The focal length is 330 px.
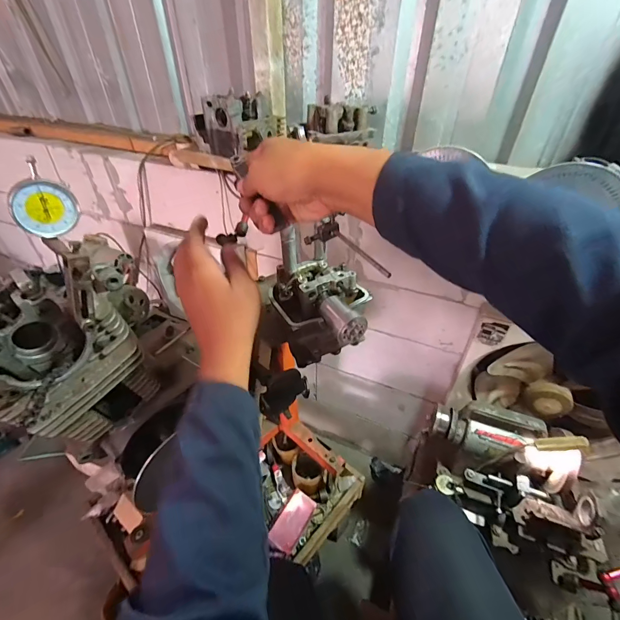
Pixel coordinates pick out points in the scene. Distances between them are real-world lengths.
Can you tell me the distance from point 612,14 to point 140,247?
47.27 inches

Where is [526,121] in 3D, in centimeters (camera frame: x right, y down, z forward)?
(39.7, -34.5, 60.9)

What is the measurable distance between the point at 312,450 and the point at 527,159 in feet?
2.619

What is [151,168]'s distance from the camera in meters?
0.931

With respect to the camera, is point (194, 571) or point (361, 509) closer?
point (194, 571)

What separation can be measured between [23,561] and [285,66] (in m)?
1.666

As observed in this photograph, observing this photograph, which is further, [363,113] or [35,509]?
[35,509]

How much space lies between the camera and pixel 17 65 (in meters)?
1.113

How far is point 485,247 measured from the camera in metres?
0.237

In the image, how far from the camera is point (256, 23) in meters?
0.645

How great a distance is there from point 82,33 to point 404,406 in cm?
142.1

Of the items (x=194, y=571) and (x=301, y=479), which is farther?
(x=301, y=479)

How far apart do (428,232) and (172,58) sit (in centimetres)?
93.7

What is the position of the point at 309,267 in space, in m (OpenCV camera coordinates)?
(0.000, -0.058, 0.460)

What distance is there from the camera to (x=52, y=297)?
0.355 m

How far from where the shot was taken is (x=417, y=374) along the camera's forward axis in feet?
3.020

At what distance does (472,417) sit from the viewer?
2.193ft

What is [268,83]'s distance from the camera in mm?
714

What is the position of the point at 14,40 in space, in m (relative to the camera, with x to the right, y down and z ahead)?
(-0.938, -0.854, 1.053)

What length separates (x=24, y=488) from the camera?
1.182 metres

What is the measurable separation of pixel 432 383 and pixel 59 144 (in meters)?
1.331

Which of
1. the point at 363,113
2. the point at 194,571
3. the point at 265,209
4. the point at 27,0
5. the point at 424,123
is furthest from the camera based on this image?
the point at 27,0

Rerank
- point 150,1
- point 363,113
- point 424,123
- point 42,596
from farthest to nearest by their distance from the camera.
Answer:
point 42,596
point 150,1
point 424,123
point 363,113
